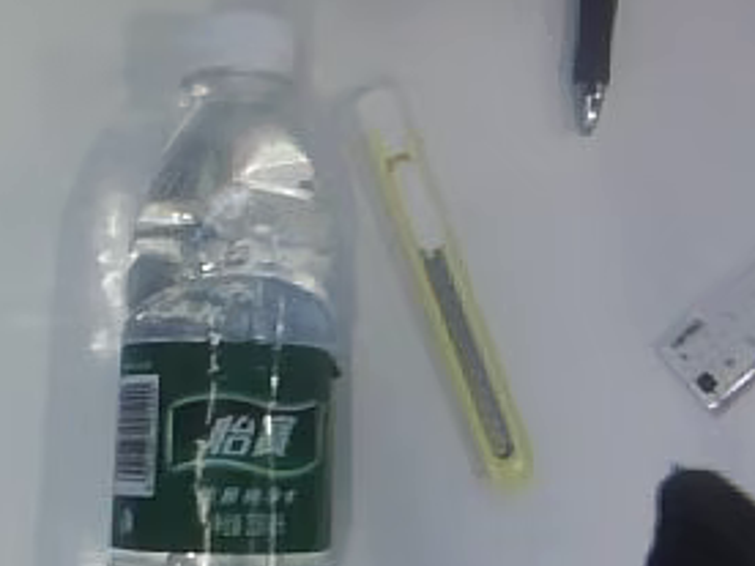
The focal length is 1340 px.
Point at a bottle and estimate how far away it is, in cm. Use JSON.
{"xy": [222, 507], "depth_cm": 34.2}
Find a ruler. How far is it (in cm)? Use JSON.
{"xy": [734, 334], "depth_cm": 42.4}
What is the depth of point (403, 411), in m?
0.41
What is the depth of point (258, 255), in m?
0.36
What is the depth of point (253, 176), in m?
0.37
